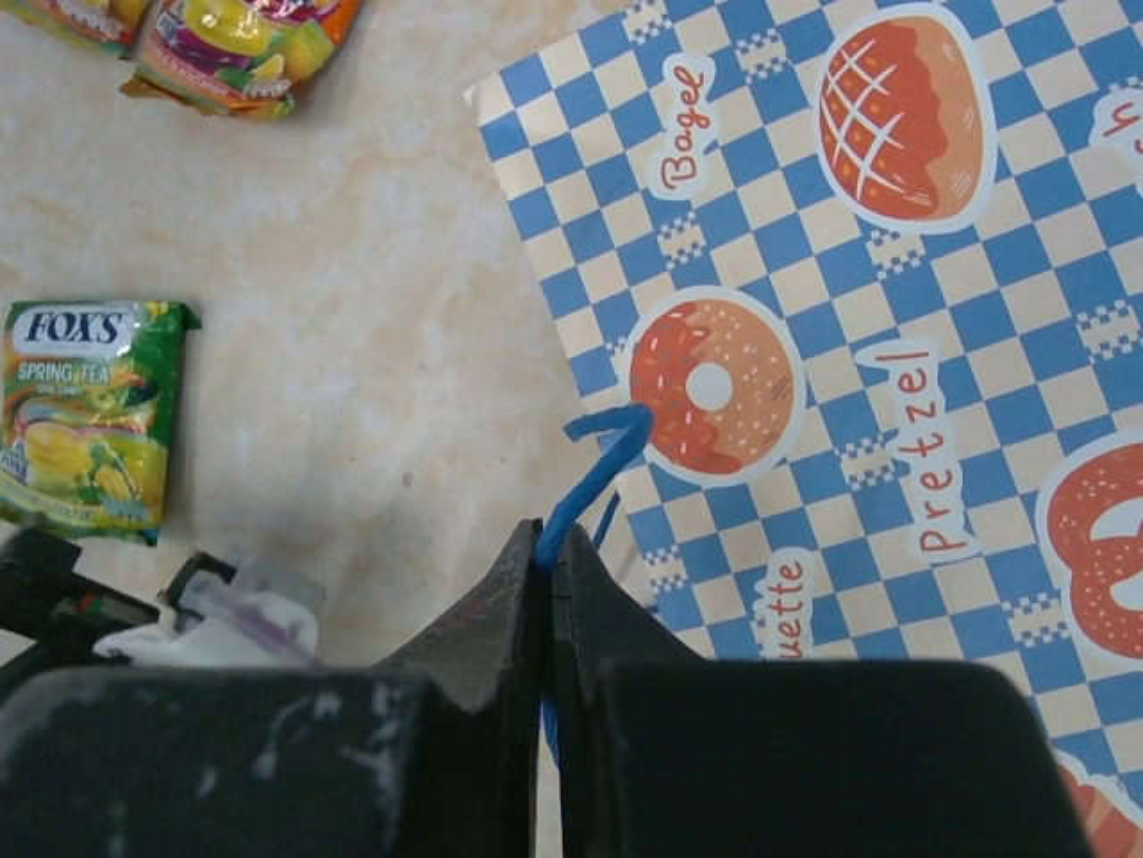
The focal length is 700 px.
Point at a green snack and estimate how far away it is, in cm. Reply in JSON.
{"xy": [90, 417], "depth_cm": 41.3}
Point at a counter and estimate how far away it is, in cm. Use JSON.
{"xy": [359, 269], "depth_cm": 39.6}
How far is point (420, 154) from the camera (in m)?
0.389
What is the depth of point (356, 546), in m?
0.389
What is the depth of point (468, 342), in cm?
37.6
